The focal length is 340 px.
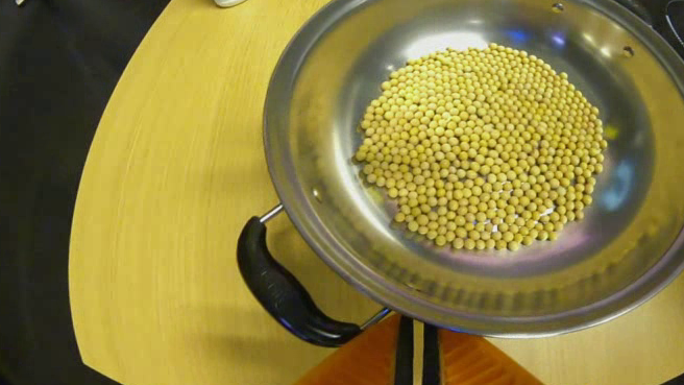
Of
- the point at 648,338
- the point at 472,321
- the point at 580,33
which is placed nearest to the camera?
the point at 472,321

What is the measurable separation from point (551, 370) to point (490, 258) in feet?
0.335

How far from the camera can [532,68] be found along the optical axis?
197 mm

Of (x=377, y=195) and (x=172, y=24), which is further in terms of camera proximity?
(x=172, y=24)

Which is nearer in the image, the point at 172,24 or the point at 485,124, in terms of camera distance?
the point at 485,124

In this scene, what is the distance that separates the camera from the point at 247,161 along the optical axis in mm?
265

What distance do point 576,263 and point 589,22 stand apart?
19.2 cm

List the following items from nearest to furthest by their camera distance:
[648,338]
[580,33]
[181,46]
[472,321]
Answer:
1. [472,321]
2. [648,338]
3. [580,33]
4. [181,46]

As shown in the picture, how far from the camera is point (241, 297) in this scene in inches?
8.84

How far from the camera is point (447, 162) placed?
0.631 ft

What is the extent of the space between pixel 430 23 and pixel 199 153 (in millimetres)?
223

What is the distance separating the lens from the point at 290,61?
0.173 meters

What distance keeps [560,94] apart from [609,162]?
6.5cm

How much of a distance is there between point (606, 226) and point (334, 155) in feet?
0.546

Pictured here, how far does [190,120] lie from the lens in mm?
297

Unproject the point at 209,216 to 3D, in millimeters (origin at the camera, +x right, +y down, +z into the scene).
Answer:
(-107, 23, 254)

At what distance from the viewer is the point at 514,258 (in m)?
0.164

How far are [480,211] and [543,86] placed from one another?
0.114 m

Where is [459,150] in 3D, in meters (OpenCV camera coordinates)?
(0.070, -0.028, 0.193)

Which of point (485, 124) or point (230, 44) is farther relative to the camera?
point (230, 44)

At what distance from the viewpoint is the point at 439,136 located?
198mm

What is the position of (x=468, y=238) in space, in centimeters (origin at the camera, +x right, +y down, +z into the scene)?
(6.8, 3.0, 17.5)

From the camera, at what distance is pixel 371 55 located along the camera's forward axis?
0.209 metres
